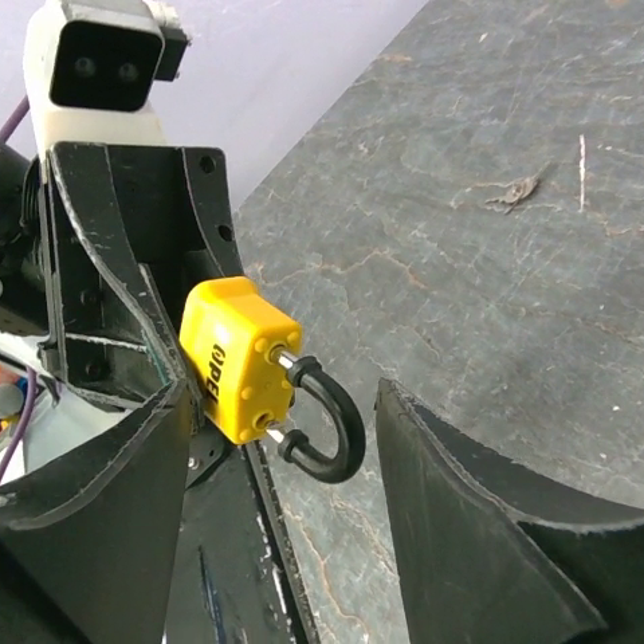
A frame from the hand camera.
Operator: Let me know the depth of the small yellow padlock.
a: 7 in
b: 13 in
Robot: a
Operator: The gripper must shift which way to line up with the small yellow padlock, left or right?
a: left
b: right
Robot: a
